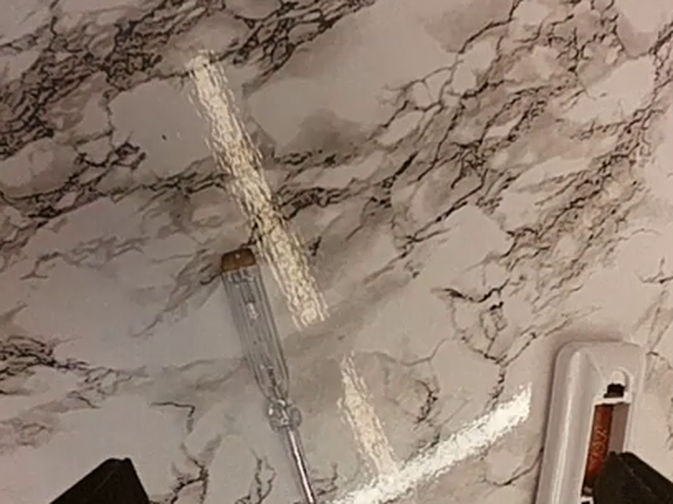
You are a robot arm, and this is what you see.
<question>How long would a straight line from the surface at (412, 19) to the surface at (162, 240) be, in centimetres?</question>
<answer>around 14.6cm</answer>
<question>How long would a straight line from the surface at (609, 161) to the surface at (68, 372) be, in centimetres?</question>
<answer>around 26.8cm</answer>
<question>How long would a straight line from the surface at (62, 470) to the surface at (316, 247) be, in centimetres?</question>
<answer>around 14.6cm</answer>
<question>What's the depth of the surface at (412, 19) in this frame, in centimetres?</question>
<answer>around 23.7cm</answer>
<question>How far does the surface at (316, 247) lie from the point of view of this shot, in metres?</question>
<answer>around 0.227m</answer>
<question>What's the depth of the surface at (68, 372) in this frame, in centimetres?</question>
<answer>around 20.8cm</answer>
